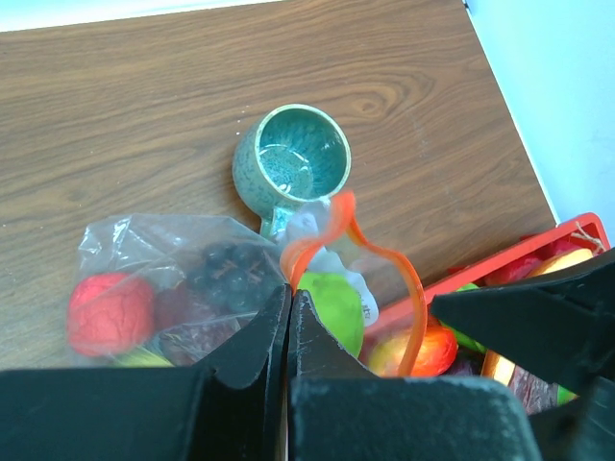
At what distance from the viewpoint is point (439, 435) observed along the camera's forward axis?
30 millimetres

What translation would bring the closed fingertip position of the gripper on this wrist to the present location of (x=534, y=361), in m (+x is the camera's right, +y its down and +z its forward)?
(0.118, 0.039, 0.036)

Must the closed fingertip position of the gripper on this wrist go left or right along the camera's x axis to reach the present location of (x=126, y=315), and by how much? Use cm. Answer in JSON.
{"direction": "left", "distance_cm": 13.1}

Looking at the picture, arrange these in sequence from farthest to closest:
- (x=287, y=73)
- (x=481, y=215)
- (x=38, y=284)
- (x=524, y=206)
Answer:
(x=524, y=206), (x=481, y=215), (x=287, y=73), (x=38, y=284)

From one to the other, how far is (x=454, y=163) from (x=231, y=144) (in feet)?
1.007

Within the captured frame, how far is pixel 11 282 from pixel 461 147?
1.758 ft

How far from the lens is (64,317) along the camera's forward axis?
1.032ft

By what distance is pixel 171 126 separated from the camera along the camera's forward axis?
0.375 metres

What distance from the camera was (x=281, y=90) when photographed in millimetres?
430

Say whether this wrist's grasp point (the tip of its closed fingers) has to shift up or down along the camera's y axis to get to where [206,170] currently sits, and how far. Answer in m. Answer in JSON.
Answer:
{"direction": "up", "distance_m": 0.089}

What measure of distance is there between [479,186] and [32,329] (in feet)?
1.765

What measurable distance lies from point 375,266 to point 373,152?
142mm

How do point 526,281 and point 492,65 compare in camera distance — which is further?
point 492,65

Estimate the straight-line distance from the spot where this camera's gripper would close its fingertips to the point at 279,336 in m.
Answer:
0.054

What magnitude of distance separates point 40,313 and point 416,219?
405mm

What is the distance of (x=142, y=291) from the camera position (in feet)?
0.980

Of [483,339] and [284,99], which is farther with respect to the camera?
[284,99]

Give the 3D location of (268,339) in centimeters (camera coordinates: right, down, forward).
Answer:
(-1.1, 2.6, 9.1)

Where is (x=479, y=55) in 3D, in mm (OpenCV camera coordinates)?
(256, -277, 575)

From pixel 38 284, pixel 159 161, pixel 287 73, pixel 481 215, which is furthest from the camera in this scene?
pixel 481 215

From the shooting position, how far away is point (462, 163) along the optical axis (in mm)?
524

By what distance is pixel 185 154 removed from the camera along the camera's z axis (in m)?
0.376

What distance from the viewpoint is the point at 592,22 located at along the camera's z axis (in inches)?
19.63

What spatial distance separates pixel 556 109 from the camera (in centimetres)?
57.2

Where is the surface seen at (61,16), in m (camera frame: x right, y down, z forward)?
(-0.237, -0.205, 0.350)

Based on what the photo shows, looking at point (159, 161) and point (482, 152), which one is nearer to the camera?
point (159, 161)

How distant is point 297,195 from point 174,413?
1.244 ft
